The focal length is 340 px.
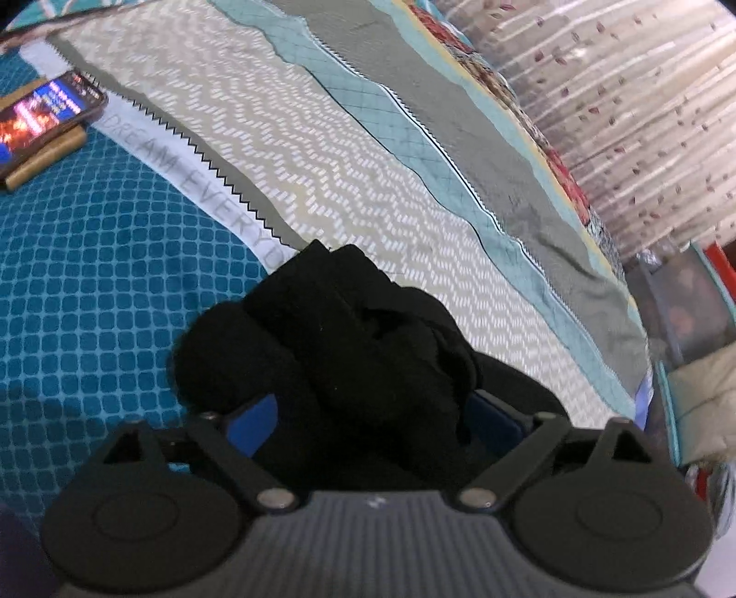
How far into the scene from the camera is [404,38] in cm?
41.5

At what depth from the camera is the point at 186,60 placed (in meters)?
0.216

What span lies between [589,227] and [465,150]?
1.563 ft

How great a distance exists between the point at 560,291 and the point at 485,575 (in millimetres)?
615

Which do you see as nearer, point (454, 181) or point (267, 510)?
point (267, 510)

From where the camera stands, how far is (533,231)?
1.797 ft

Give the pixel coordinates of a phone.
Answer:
(42, 120)

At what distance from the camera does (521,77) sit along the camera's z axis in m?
0.813

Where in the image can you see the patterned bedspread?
(322, 152)

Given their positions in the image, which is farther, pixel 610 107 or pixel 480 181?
pixel 610 107

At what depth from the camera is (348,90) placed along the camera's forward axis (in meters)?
0.349

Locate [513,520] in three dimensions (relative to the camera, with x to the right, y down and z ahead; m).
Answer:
(0.025, 0.038, 0.052)

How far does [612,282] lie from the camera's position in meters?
0.670

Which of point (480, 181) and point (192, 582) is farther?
point (480, 181)

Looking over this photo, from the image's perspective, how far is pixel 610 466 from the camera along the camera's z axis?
0.061m

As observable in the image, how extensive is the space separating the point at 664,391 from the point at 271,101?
1.168 metres

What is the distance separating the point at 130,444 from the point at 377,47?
53.8 centimetres

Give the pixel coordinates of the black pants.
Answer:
(350, 350)

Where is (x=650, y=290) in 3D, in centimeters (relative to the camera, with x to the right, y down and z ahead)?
(105.1, -9.6, 101.1)

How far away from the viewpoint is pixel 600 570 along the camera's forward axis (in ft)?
0.114
